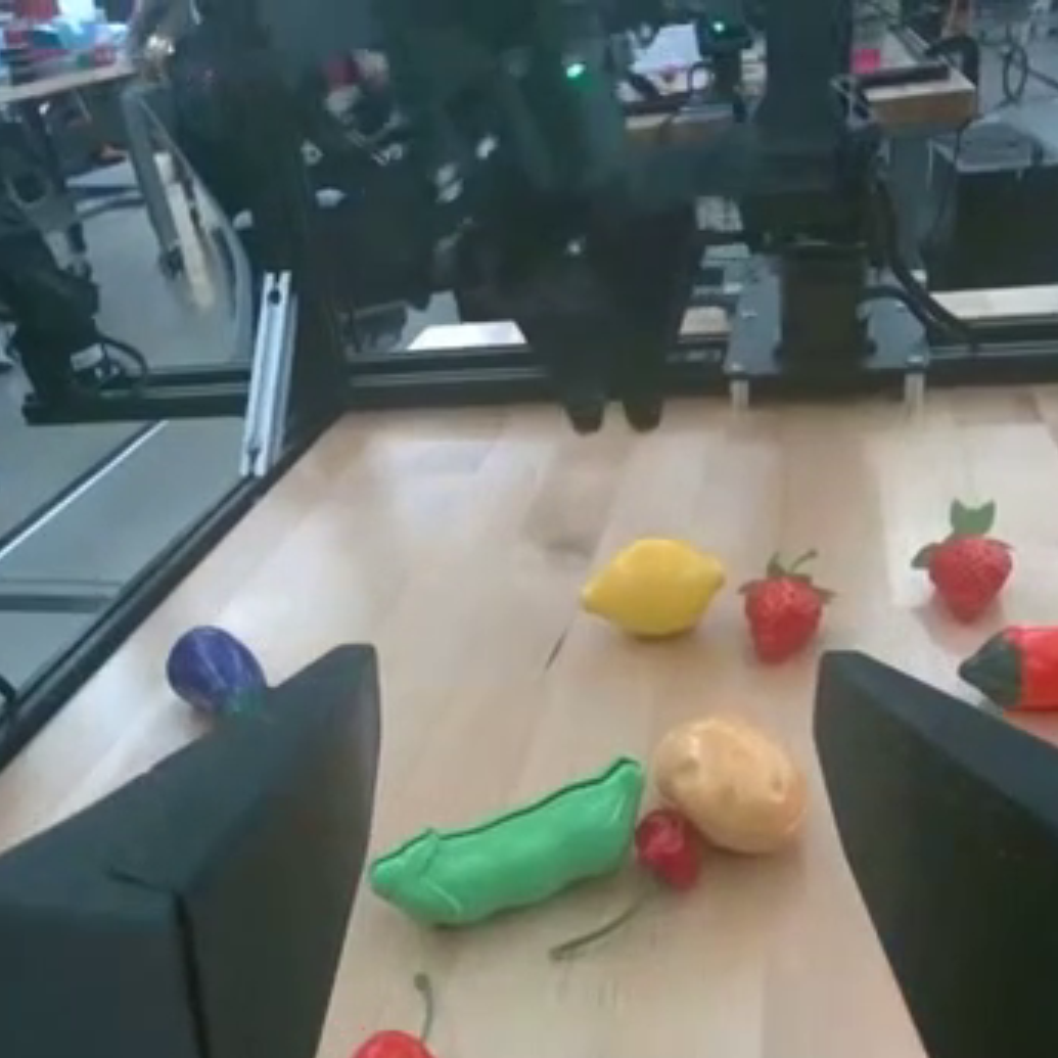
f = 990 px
If the camera's axes are x right, y down, z forward, what are the coordinates of the tan potato relative to the camera, in cm?
(7.1, 7.5, 32.1)
Tell me the x, y and z of the yellow lemon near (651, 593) as seen from the camera, in cm, with x right, y down, z forward.
(6.1, 2.1, 42.9)
Roughly where is the pea pod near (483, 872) relative to the camera, in cm? Use x right, y down, z forward for the axes and give x, y, z.
(-0.8, 10.4, 31.4)
